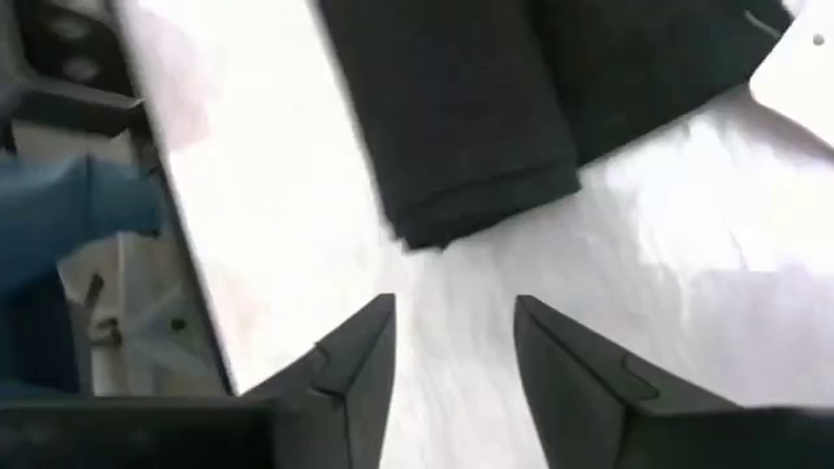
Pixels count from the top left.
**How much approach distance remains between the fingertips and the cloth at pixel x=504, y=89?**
Something like 0.04 m.

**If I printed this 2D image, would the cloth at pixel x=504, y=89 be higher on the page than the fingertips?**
Yes.

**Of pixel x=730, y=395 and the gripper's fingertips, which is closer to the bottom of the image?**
Pixel x=730, y=395 is nearer the bottom of the image than the gripper's fingertips.

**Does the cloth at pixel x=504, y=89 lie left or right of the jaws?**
Confirmed: right.

